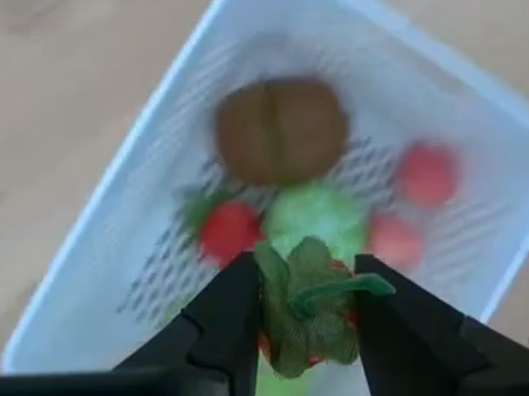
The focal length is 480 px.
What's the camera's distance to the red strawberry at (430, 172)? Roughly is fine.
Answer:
About 24 cm
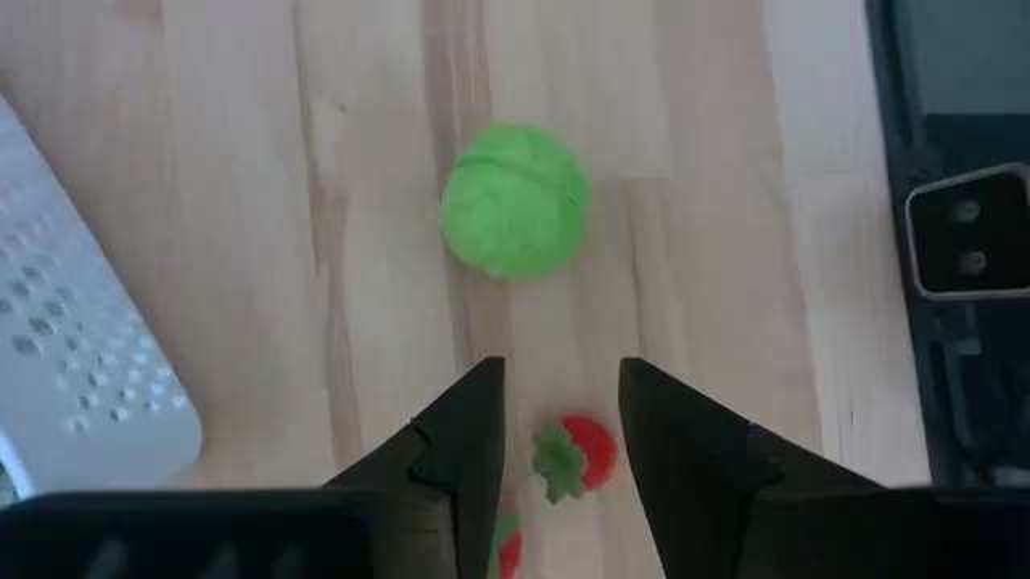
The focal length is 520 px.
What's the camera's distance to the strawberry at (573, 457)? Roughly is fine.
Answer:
About 18 cm
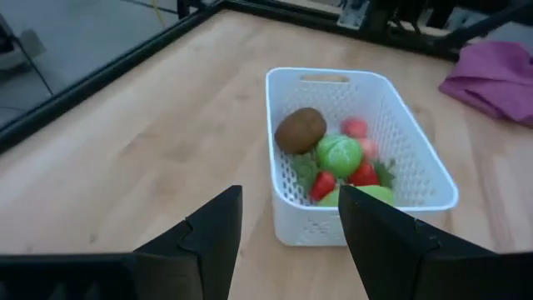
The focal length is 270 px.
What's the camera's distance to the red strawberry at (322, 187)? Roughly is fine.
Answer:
About 28 cm
